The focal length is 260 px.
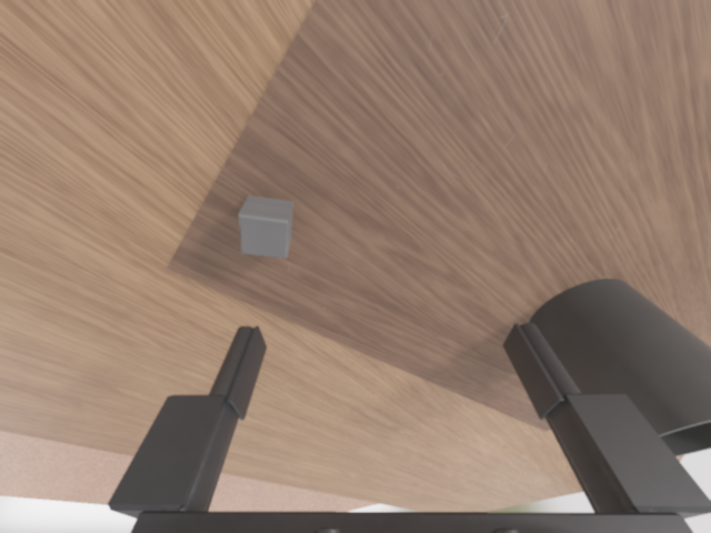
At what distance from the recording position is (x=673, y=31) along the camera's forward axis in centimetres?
11.6

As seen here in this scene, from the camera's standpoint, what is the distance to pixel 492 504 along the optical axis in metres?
0.96

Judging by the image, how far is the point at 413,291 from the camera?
208mm

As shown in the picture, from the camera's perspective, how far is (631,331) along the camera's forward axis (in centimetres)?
18.1

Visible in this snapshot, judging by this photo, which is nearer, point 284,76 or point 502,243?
point 284,76

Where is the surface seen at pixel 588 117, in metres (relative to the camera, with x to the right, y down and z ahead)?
(0.121, -0.078, 0.136)

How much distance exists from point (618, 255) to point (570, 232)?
5.7cm

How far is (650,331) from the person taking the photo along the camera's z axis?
0.18m

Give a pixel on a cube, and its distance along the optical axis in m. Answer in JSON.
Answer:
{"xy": [266, 227], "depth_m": 0.133}

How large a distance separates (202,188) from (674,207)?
30.3 centimetres

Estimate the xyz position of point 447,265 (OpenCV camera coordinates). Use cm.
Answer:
(6.8, 0.0, 19.3)

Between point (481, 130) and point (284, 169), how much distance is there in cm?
10.5

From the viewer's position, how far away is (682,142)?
0.488ft

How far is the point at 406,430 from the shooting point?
405 millimetres

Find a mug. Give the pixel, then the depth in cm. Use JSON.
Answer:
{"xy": [633, 358], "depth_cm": 17.2}

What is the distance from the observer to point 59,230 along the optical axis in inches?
6.01

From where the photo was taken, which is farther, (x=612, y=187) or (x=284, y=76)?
(x=612, y=187)

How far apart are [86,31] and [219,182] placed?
0.225ft

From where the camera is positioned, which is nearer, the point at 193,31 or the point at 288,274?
the point at 193,31
